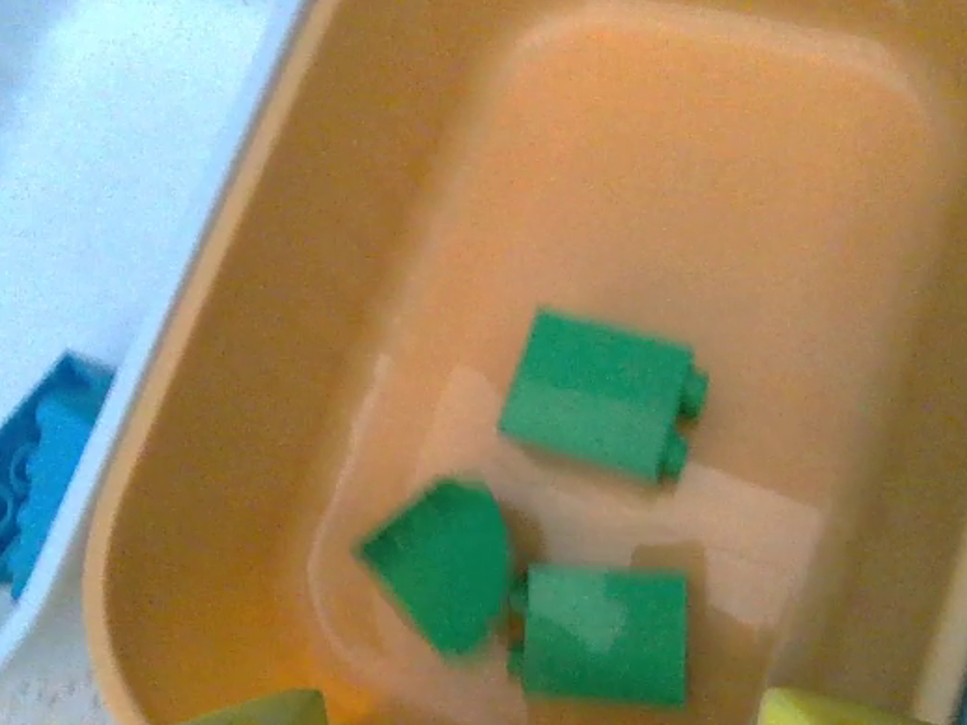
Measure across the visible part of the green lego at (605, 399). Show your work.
Real span: about 3.1 cm
Opposite edges: (587, 459), (626, 330)
Span in pixels = sqrt((626 - 587)^2 + (459 - 330)^2) = 135 px
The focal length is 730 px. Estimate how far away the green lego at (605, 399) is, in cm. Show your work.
Distance from the camera = focal length * real span / span in pixels = 730 * 3.1 / 135 = 16.8 cm
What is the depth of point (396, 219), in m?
0.205
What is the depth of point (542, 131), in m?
0.216
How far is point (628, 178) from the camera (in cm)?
21.0
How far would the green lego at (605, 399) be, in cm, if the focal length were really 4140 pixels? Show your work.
Distance from the camera = focal length * real span / span in pixels = 4140 * 3.1 / 135 = 95.1 cm
